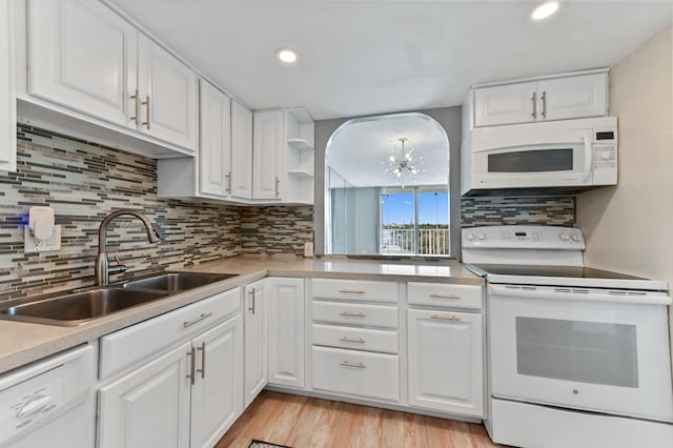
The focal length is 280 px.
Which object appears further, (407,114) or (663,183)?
(407,114)

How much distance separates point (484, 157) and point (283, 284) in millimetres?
1611

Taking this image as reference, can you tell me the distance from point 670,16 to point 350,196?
9.91 feet

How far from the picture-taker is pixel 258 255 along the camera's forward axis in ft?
8.87

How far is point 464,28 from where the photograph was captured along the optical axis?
4.52 ft

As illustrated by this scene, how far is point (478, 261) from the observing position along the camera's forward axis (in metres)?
2.13

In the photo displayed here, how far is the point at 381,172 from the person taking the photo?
15.3ft

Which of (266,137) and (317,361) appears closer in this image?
(317,361)

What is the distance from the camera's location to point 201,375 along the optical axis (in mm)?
1298

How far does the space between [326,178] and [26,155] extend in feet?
6.19

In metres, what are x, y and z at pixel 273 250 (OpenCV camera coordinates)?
(-0.60, 0.26, 2.67)

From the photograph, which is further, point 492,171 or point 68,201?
point 492,171

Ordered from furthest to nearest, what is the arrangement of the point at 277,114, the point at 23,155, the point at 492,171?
the point at 277,114 > the point at 492,171 > the point at 23,155

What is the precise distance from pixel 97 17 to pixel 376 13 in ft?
3.90

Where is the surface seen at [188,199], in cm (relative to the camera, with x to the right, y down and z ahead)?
(-104, -17, 195)

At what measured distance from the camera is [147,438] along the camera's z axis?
104 centimetres

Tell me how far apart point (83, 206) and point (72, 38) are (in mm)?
744

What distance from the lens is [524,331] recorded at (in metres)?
1.52

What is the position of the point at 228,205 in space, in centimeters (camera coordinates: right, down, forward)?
(-99, -17, 256)

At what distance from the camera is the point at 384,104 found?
2227mm

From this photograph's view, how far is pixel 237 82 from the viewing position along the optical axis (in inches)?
74.5

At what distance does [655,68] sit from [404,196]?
2.38 meters

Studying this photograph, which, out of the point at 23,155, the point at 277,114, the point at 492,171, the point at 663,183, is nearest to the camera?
the point at 23,155
